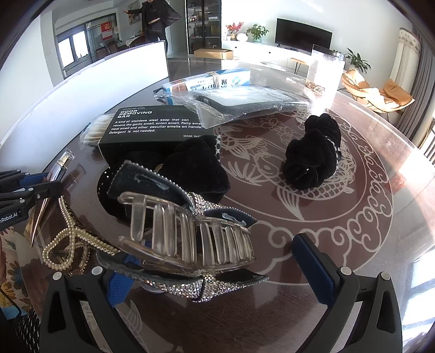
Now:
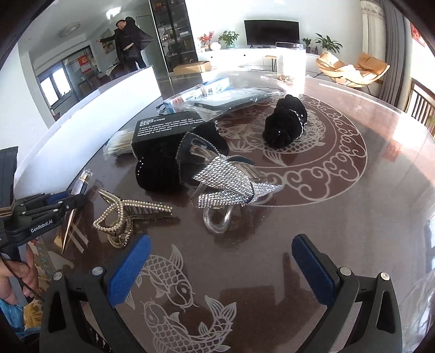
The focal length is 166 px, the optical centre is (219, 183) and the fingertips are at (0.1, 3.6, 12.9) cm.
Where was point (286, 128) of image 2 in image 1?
[318, 164]
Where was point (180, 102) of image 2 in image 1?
[182, 90]
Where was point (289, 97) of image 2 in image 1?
[327, 119]
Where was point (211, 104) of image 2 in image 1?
[220, 102]
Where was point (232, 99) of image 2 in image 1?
[249, 100]
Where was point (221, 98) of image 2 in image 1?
[236, 96]
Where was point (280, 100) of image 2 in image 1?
[312, 117]
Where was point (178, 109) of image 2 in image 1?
[177, 100]
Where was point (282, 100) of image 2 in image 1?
[315, 119]
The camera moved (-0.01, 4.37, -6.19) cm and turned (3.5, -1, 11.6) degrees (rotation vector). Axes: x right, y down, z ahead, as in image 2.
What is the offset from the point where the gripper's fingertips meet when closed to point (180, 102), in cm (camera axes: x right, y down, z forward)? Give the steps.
Same point in image 1: (182, 90)
Lens distortion: too large to triangulate
Estimated depth ≈ 27.8 cm
Right of the camera ≈ -7.4 cm
Down from the camera ≈ -15.1 cm
From the fingertips = (right, down, depth) − fingertips = (-7.4, -15.1, 27.8) − (0.1, 3.6, 12.9) = (-7.5, -18.7, 14.9) cm
Between the fingers? no
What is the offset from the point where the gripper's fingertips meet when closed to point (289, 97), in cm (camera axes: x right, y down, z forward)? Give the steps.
Same point in image 1: (327, 119)
Lens distortion: too large to triangulate
Estimated depth ≈ 21.2 cm
Right of the camera ≈ 10.5 cm
Down from the camera ≈ -13.0 cm
From the fingertips = (right, down, depth) − fingertips = (10.5, -13.0, 21.2) − (0.1, 3.6, 12.9) = (10.4, -16.6, 8.3) cm
Between the fingers? no
